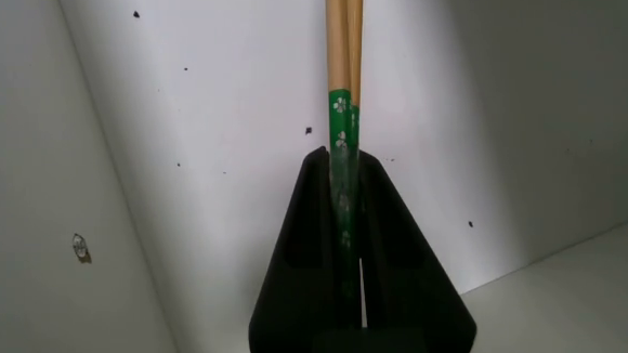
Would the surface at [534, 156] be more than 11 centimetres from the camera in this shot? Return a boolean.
true
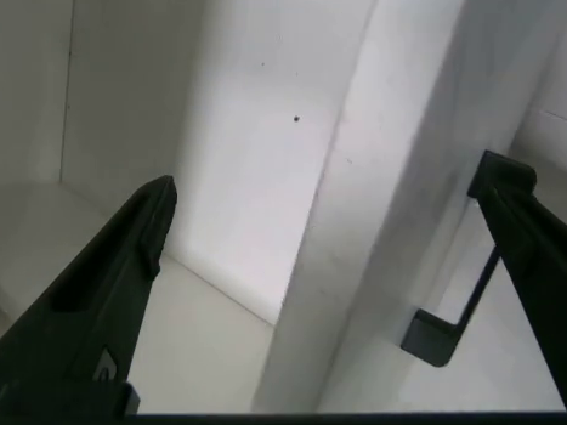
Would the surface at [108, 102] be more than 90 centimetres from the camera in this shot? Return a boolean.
false
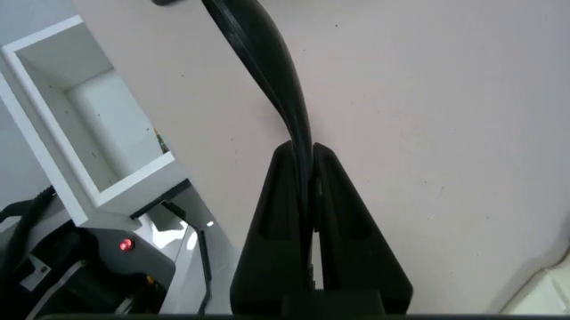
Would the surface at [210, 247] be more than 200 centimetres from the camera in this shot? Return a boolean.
false
